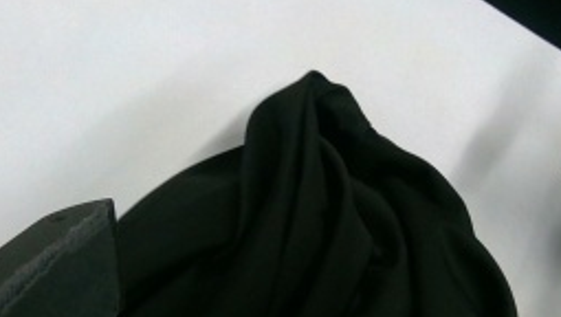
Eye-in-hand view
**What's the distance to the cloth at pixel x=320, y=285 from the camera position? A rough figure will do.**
About 17 centimetres.

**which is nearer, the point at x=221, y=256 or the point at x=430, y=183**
That's the point at x=221, y=256.

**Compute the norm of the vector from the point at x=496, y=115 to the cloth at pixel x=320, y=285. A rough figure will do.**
I'd say 25 centimetres.

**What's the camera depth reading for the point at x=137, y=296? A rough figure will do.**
It's 18 centimetres away.

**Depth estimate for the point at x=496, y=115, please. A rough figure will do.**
I'd estimate 35 centimetres.

